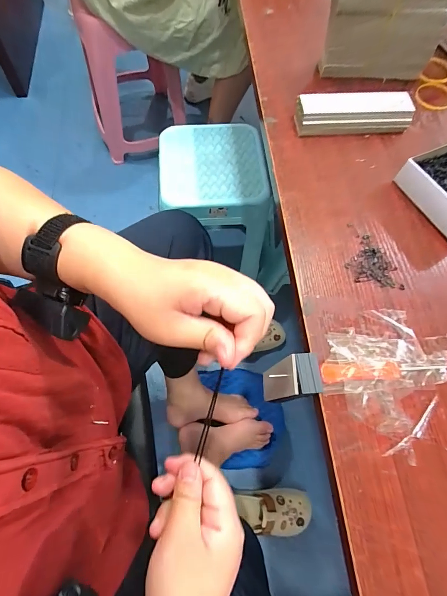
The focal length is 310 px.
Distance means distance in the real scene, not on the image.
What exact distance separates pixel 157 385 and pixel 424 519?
2.689 feet

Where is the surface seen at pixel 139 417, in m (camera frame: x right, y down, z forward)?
(-0.144, 0.199, 0.504)

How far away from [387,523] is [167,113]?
1692 millimetres

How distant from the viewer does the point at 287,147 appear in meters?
0.37

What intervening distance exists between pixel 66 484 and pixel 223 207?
1.899ft

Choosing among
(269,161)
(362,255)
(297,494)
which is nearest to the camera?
(362,255)

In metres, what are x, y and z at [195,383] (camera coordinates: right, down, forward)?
(-0.070, 0.191, 0.689)

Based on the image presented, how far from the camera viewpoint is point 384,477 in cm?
24.8

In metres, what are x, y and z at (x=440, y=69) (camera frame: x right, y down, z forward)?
(0.284, -0.305, 0.456)

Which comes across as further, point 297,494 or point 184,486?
point 297,494

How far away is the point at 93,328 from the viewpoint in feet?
1.29

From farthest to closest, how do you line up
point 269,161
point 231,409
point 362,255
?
point 231,409 → point 269,161 → point 362,255

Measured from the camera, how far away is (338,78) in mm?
434

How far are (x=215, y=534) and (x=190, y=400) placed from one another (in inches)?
18.48

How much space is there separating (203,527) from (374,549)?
11.8cm

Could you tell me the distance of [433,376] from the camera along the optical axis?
0.28 meters

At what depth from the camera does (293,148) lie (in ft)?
1.23

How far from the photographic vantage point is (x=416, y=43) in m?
0.40

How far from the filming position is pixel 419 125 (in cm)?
41.7

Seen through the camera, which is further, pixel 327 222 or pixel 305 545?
pixel 305 545

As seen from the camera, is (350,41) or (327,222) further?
(350,41)

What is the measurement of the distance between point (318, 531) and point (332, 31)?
42.87 inches

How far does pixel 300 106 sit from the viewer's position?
37.7cm
